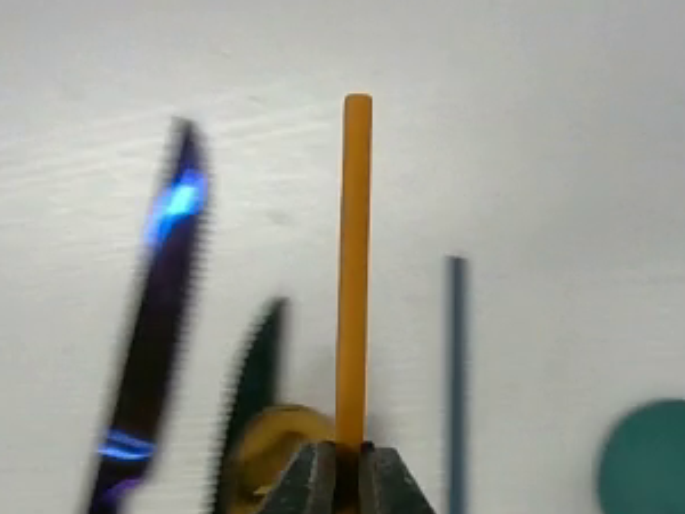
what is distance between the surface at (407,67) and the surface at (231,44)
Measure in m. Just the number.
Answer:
0.056
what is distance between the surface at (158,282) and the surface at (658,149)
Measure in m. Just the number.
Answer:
0.155
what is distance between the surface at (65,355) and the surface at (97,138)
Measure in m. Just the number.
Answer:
0.071
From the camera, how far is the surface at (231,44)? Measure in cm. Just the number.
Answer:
28.4
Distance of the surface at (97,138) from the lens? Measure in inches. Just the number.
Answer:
11.6
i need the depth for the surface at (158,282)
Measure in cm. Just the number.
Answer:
28.7
